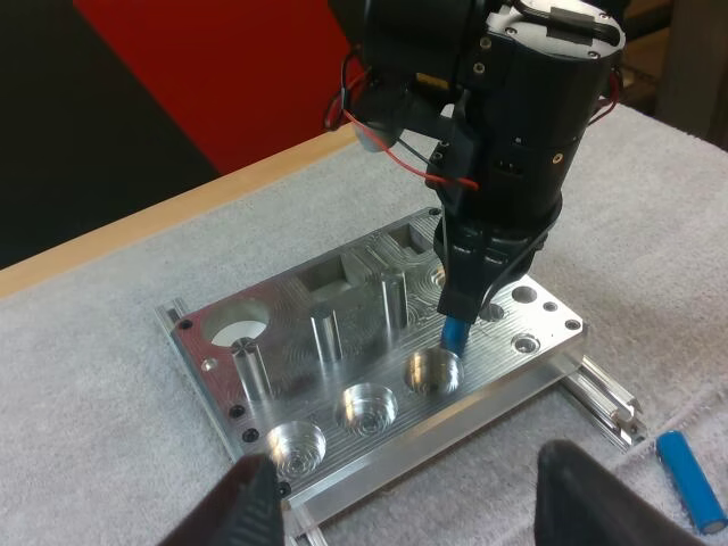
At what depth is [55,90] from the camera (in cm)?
88.9

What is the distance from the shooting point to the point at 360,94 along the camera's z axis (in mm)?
316

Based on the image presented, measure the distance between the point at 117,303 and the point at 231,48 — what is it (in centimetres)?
52.6

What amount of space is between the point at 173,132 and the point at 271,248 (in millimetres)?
461

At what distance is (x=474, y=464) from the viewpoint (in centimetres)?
46.5

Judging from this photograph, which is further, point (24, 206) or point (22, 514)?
point (24, 206)

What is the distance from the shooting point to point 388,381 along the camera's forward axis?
0.45 meters

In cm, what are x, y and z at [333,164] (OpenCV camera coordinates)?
(-4.8, -13.2, 74.9)

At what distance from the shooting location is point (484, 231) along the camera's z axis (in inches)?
13.39

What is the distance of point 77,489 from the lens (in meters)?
0.48

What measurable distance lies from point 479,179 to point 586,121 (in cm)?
5.3

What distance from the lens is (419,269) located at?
52.7cm

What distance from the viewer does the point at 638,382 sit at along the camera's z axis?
0.50 m

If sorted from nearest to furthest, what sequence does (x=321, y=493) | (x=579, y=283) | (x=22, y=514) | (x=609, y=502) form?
(x=609, y=502) → (x=321, y=493) → (x=22, y=514) → (x=579, y=283)

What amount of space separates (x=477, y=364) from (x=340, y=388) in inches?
3.60

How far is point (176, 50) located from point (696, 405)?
79.7 cm

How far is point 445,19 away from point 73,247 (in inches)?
20.89

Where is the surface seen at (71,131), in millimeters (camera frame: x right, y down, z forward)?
(-408, -206, 928)

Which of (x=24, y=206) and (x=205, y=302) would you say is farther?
(x=24, y=206)

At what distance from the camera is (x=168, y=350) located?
57.0 centimetres

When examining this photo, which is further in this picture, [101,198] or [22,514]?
[101,198]

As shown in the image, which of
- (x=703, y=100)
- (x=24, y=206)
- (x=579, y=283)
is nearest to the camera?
(x=579, y=283)

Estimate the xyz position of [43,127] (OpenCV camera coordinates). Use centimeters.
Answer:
(-43.3, -20.6, 90.5)
